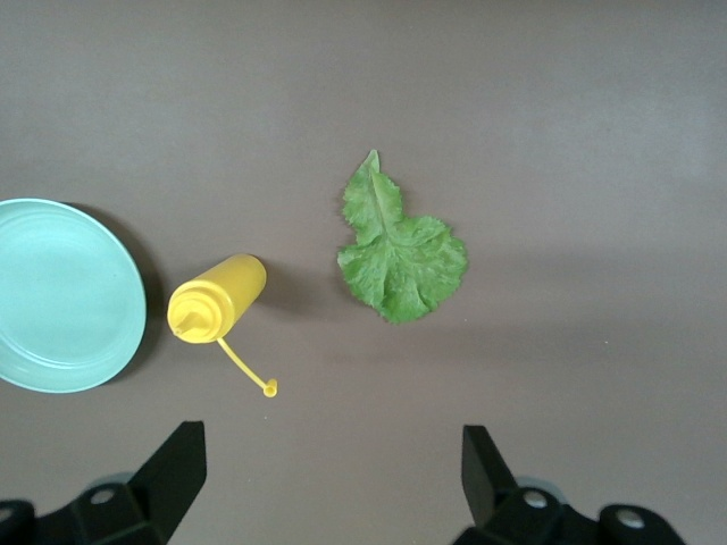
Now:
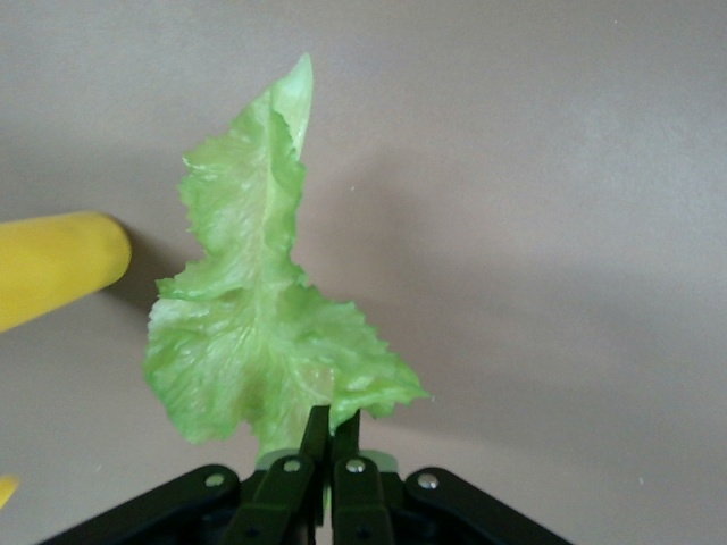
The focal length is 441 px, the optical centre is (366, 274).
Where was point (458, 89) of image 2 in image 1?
[437, 135]
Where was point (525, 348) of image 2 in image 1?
[514, 274]
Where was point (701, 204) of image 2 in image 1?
[591, 165]
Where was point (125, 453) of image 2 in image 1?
[283, 405]
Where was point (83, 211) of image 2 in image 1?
[237, 256]
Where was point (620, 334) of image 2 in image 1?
[568, 252]
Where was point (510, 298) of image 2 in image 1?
[497, 246]
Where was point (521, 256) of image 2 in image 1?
[497, 219]
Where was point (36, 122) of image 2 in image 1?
[201, 211]
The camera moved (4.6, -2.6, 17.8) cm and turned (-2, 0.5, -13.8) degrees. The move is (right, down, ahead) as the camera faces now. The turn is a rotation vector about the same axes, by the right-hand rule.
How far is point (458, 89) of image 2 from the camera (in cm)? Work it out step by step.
Match in image 1: (437, 135)
Lens distortion: small
Without the rotation = (437, 135) rotated by (2, -0.5, 13.8) degrees = (467, 139)
Shift in y = 139 - 89 = 50 px
Pixels from centre = 139 - 274 = -135 px
Depth = (focal length * move down - pixels from centre * move ahead) / shift = (441 * (-2.6) - (-135) * 17.8) / 50 = (-1146.6 - (-2403)) / 50 = 1256.4 / 50 = 25.1 cm
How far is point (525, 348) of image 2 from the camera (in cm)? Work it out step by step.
Match in image 1: (514, 274)
Lens distortion: small
Without the rotation = (514, 274) rotated by (2, -0.5, 13.8) degrees = (507, 293)
Shift in y = 293 - 348 = -55 px
Pixels from centre = 293 - 274 = 19 px
Depth = (focal length * move down - pixels from centre * move ahead) / shift = (441 * (-2.6) - 19 * 17.8) / (-55) = (-1146.6 - 338.2) / (-55) = -1484.8 / (-55) = 27.0 cm
